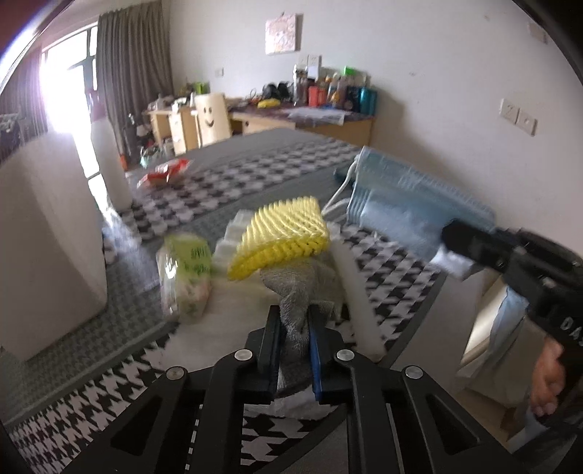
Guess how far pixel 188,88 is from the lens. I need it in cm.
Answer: The camera is 190.9cm from pixel 188,88.
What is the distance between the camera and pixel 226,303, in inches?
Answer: Approximately 6.2in.
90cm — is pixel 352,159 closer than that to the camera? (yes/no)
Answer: Yes.
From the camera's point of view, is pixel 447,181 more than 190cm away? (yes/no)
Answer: No.
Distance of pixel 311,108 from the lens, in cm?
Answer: It's about 90.2cm away.
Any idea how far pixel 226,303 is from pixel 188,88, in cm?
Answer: About 291.7cm.
